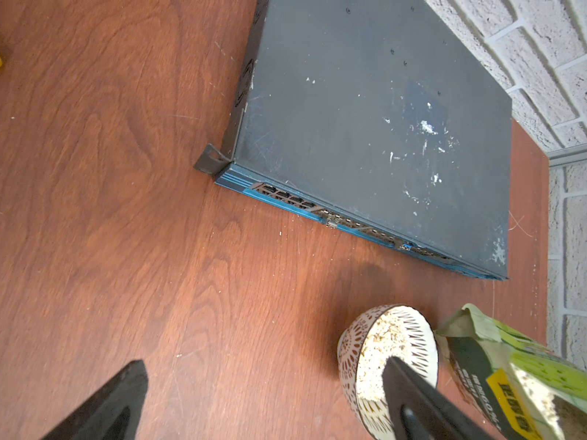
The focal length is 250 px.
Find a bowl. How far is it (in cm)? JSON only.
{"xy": [348, 350], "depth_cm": 22.0}
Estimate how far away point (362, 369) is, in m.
0.252
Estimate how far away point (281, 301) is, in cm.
23.7
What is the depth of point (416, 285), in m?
0.334
